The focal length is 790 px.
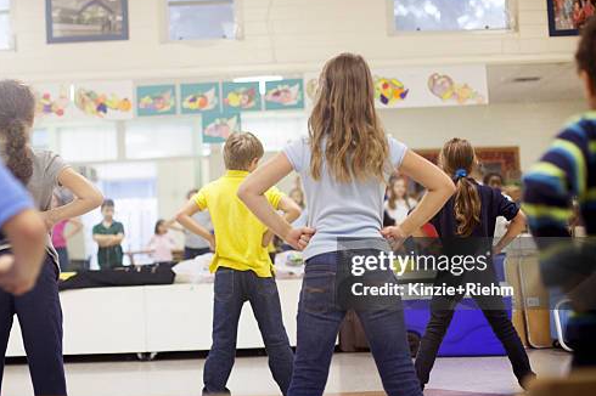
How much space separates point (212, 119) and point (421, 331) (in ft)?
9.74

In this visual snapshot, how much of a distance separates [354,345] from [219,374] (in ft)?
9.51

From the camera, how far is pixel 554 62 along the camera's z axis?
26.9 ft

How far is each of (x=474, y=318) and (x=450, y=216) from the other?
2.09 metres

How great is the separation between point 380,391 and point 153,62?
15.2ft

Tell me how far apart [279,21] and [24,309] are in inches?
229

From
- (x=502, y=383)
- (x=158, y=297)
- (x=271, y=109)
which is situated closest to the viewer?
(x=502, y=383)

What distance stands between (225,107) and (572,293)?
610 cm

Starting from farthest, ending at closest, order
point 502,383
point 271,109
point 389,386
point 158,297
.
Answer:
point 271,109
point 158,297
point 502,383
point 389,386

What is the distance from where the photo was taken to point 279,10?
8035mm

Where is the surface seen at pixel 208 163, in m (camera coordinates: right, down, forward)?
(-1.13, -0.44, 9.92)

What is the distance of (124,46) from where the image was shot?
7967 mm

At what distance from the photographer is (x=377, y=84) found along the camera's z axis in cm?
771

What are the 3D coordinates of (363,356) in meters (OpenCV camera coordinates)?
(0.52, 1.27, 6.34)

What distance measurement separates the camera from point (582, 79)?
1752 mm

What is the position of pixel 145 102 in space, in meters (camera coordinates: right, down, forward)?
(-1.51, -0.94, 7.69)

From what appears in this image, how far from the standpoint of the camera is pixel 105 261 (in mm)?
7891

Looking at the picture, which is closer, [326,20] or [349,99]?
[349,99]

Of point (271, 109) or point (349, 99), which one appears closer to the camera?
point (349, 99)

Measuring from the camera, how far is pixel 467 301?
5.55m

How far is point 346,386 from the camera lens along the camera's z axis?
4833mm

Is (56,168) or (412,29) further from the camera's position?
(412,29)

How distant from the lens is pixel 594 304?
68.8 inches
